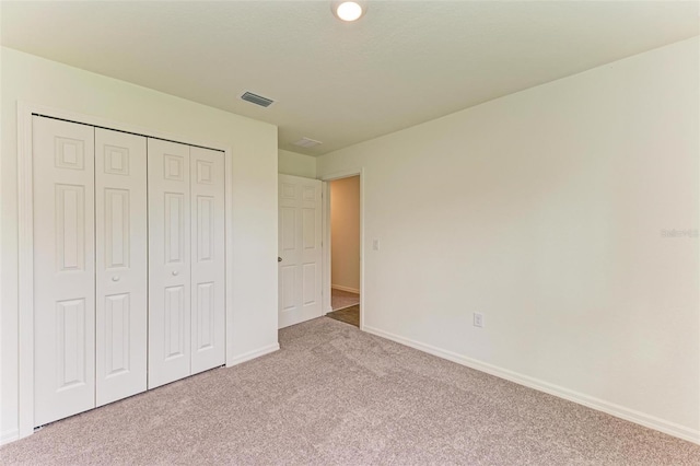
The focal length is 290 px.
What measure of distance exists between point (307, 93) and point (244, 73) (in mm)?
495

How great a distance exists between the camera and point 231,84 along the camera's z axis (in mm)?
2158

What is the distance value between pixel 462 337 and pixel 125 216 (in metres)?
2.98

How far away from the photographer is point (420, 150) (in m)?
3.02

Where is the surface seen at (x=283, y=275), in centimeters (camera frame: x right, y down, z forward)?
(-87, 55, 376)

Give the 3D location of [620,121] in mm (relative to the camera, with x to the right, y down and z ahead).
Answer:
(1786, -732, 1896)

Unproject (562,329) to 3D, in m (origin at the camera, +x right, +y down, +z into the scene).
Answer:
(1.58, 0.72, 2.13)

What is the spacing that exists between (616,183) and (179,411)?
333cm

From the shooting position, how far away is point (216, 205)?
2.59m

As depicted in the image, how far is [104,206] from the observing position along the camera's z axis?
80.3 inches

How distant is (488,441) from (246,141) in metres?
3.00

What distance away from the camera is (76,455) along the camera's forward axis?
62.9 inches

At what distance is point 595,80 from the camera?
1977 mm

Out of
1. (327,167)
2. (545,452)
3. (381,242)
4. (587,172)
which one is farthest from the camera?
(327,167)

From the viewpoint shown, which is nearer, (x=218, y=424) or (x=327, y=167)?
(x=218, y=424)

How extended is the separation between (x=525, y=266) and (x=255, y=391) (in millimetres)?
2355

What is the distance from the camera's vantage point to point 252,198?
2.82 metres

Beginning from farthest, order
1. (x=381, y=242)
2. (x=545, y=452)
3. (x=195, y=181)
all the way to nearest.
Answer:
(x=381, y=242) → (x=195, y=181) → (x=545, y=452)

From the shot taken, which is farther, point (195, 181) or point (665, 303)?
point (195, 181)

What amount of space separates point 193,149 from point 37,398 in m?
1.98

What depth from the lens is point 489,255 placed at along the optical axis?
2516 millimetres

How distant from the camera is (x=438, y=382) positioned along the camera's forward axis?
236cm
